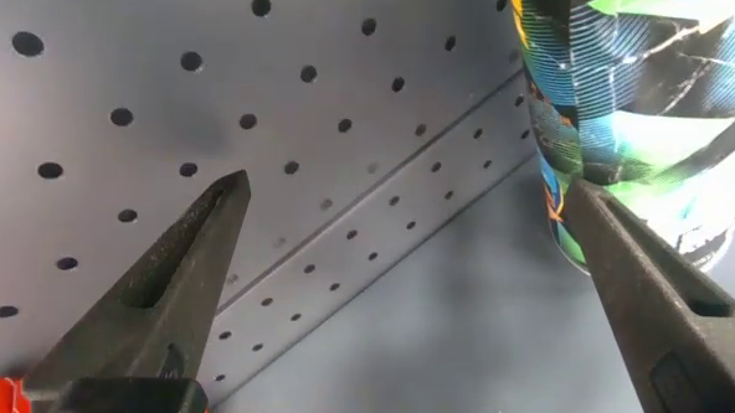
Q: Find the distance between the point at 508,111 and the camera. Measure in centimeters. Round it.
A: 19
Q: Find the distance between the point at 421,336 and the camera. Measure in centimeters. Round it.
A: 18
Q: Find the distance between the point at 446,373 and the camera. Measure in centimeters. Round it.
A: 17
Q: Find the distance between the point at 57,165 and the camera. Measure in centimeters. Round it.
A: 11
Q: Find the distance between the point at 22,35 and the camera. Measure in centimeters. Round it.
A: 9
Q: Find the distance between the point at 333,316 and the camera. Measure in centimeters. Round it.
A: 20
